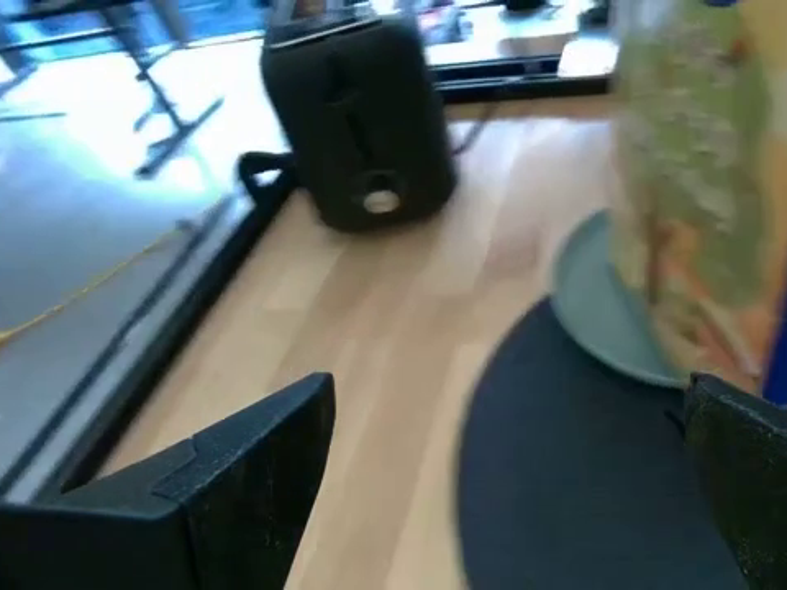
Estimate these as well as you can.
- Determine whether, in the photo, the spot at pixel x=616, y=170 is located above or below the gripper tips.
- Above.
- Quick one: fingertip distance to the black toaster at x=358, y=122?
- About 0.355m.
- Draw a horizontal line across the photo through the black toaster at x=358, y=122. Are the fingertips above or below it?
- Below.
